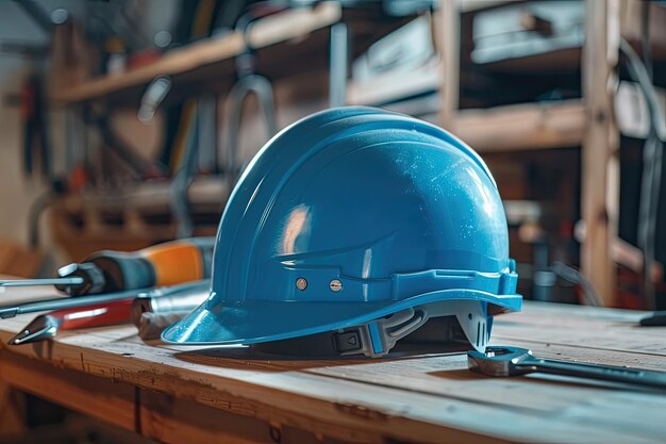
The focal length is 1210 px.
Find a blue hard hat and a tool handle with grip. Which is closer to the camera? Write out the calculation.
Blue hard hat: at (356, 237), depth ≈ 84.7 cm
Tool handle with grip: at (143, 267), depth ≈ 113.8 cm
Depths: 84.7 < 113.8
Closer: blue hard hat
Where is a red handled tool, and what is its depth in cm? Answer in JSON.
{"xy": [75, 321], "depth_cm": 101.0}
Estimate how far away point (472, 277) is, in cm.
87.3
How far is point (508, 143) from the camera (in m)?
1.368
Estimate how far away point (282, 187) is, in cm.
86.7
